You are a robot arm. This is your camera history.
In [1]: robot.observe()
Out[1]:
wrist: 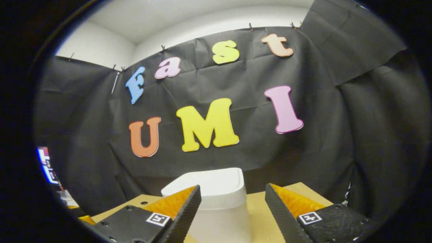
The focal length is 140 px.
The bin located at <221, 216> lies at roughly 220 mm from the camera.
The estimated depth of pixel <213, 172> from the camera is 393 mm.
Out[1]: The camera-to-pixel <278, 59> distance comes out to 722 mm.
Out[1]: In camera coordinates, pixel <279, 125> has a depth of 654 mm.
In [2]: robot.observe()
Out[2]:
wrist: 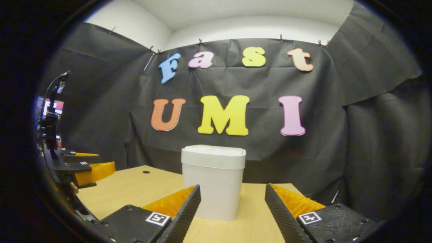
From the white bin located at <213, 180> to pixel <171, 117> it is 792 mm.
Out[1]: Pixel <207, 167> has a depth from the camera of 747 mm.
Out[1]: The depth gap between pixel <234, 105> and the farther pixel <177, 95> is 115 mm.
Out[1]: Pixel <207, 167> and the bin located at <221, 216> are 535 mm apart.
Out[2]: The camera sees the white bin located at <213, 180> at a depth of 363 mm.
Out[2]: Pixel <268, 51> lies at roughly 930 mm from the camera.
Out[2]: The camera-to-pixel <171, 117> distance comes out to 1030 mm.
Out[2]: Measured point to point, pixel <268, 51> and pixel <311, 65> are 391 mm apart.
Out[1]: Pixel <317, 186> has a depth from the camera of 544 mm.
